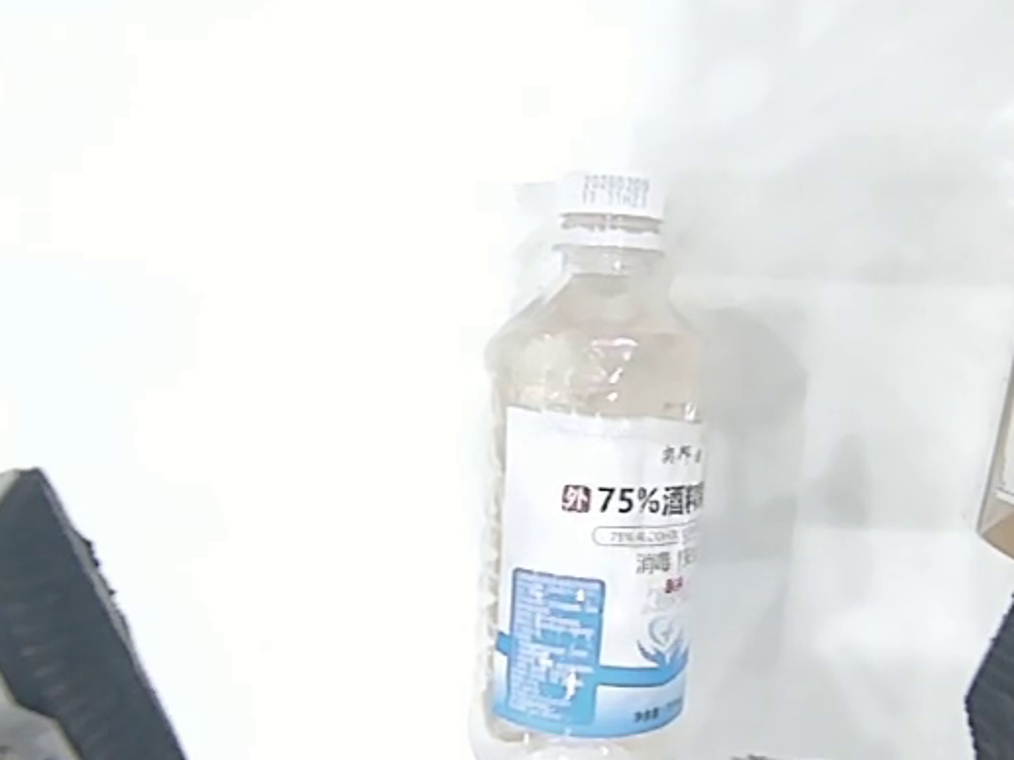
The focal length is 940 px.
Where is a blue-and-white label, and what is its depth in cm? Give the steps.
Location: (598, 513)
Edges: (588, 737), (607, 420)
Span in pixels = sqrt((607 - 588)^2 + (737 - 420)^2) = 318 px
Actual span ≈ 8.7 cm
Depth = focal length * actual span / span in pixels = 940 * 8.7 / 318 = 25.7 cm
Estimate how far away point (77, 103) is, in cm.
28.3
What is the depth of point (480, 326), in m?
0.301
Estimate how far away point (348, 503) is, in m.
0.316
